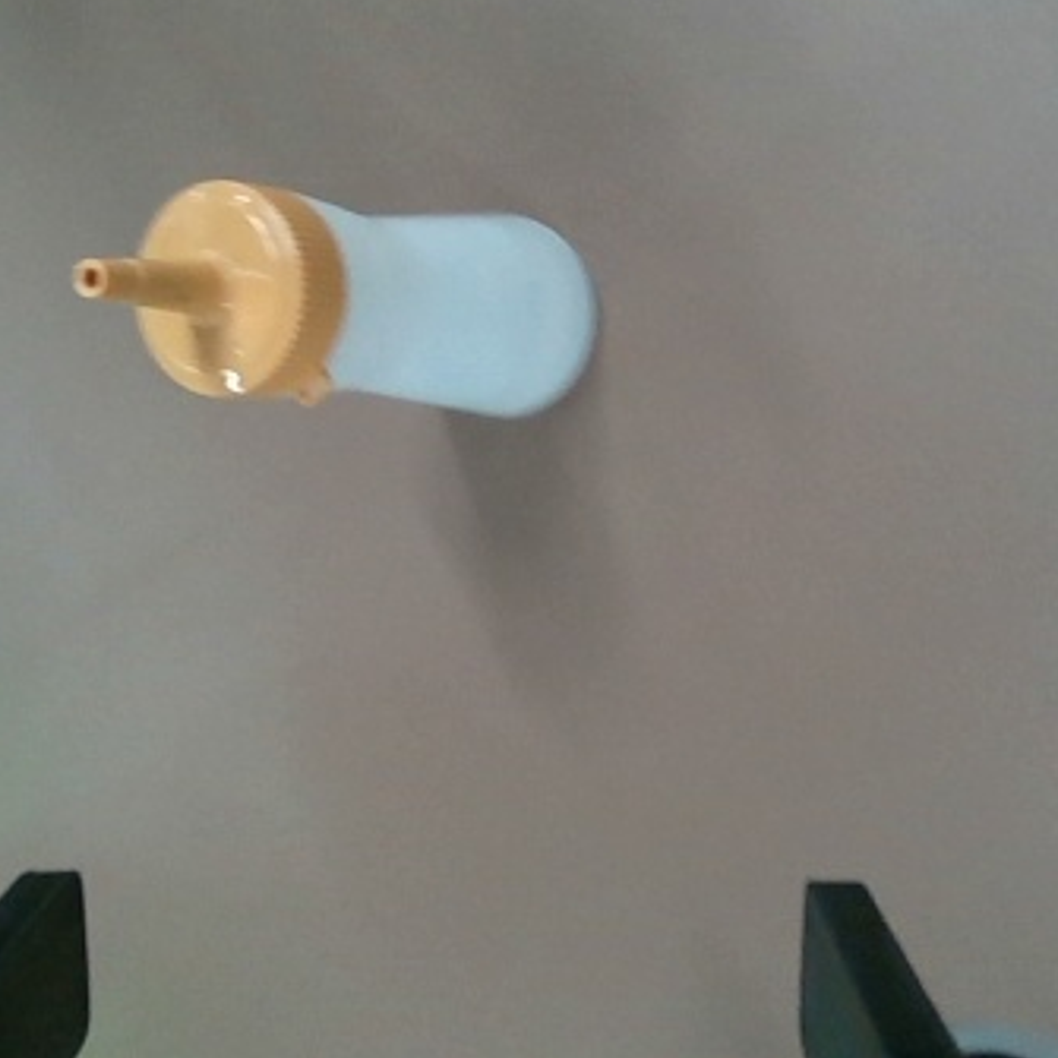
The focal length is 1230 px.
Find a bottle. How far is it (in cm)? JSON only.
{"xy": [263, 288], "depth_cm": 28.9}
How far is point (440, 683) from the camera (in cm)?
45.6
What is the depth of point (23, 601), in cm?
55.9
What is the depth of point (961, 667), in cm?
37.0
